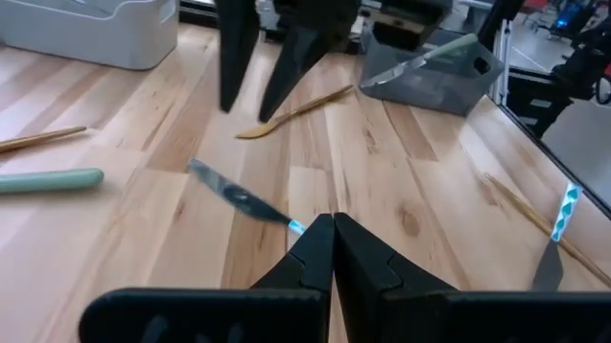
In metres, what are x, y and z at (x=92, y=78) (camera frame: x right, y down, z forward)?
(-0.244, -0.107, 0.355)

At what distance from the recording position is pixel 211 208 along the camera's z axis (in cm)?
24.7

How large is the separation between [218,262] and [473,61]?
48.7 centimetres

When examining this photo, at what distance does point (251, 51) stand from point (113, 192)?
6.05 inches

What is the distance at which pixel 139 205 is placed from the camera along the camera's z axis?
236mm

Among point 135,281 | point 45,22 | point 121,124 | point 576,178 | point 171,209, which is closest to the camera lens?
point 135,281

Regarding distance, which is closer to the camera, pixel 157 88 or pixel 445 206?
pixel 445 206

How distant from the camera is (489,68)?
0.453 metres

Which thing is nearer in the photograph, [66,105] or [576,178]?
[66,105]

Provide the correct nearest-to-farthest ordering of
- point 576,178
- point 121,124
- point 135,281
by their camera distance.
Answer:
1. point 135,281
2. point 121,124
3. point 576,178

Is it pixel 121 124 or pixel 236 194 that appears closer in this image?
pixel 236 194

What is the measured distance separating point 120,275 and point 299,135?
0.713ft

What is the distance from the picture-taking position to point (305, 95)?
0.425 metres

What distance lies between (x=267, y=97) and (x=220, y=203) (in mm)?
113

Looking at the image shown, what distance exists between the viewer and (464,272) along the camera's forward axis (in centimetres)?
24.7

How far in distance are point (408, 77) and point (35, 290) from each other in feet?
1.447

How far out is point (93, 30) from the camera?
344mm

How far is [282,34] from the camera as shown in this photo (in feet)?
1.797

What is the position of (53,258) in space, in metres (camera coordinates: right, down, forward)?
(-0.158, 0.054, 0.193)

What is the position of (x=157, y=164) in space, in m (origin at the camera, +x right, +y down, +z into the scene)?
(-0.130, -0.006, 0.273)

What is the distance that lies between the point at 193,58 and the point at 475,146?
40.6 centimetres

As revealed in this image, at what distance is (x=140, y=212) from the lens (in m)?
0.231

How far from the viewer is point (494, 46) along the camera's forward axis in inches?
21.92
